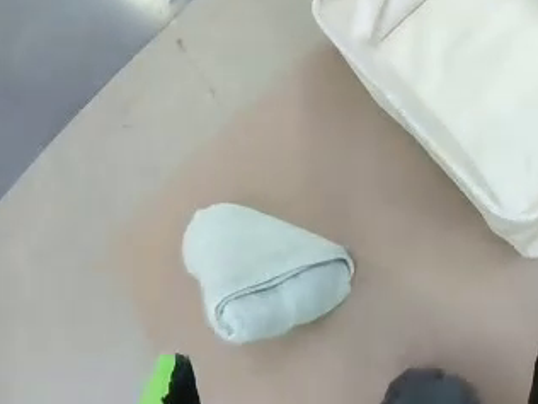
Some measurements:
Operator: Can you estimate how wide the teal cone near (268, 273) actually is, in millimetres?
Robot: 123
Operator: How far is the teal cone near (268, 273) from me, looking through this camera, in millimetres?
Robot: 502
